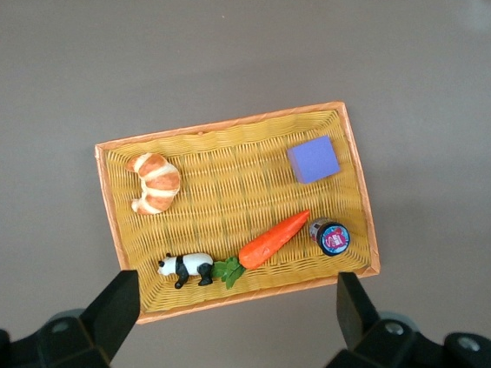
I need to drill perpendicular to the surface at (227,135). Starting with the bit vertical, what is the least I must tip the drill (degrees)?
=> 64 deg.
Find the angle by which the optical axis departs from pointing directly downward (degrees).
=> 3 deg.
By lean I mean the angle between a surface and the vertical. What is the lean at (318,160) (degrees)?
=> 89 deg.
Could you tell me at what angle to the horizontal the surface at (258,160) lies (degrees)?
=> 0 deg.
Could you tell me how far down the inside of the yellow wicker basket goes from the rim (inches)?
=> 2.4 in.
